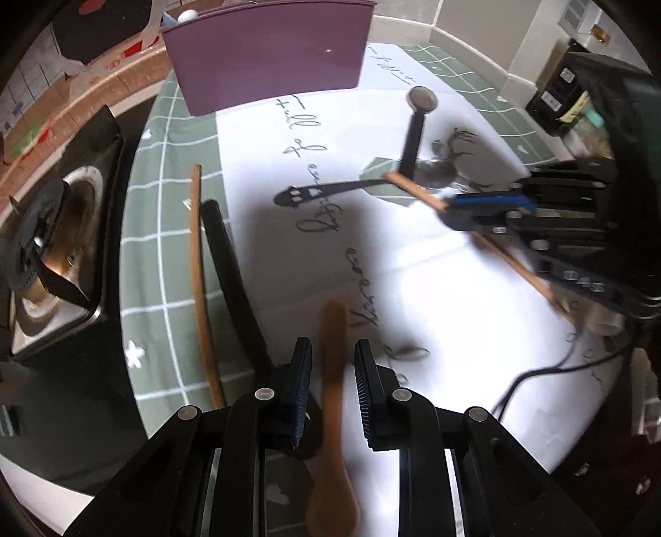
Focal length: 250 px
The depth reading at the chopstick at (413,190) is 16.6 cm.
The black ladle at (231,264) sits 14.1 cm from the camera.
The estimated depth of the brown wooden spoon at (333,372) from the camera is 12.5 cm.
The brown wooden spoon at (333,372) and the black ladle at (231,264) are 8.3 cm apart.
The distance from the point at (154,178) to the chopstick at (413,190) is 19.2 cm.
